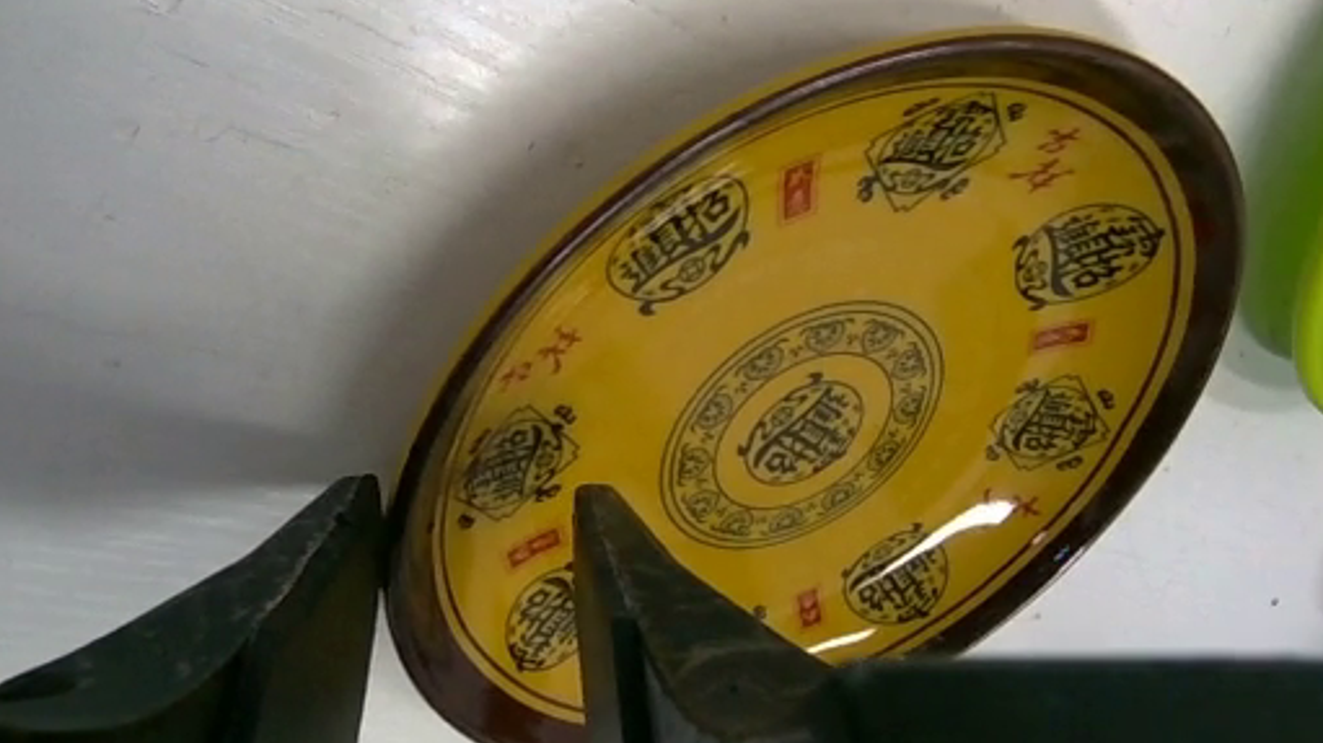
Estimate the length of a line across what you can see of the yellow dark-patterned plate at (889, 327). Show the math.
Physical size ≈ 14.1 cm
Edge pixels: (396, 512), (1239, 248)
Size in the image = √((1239 − 396)² + (512 − 248)²) = 883 px
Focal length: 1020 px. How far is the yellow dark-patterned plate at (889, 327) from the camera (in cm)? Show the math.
Distance from the camera = focal length × physical size ÷ size in the image = 1020 × 14.1 ÷ 883 = 16.3 cm
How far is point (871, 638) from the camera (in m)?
0.213
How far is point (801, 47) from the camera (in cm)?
13.5
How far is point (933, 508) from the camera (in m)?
0.200
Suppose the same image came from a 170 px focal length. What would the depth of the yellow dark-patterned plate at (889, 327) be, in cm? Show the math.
Distance from the camera = focal length × physical size ÷ size in the image = 170 × 14.1 ÷ 883 = 2.7 cm
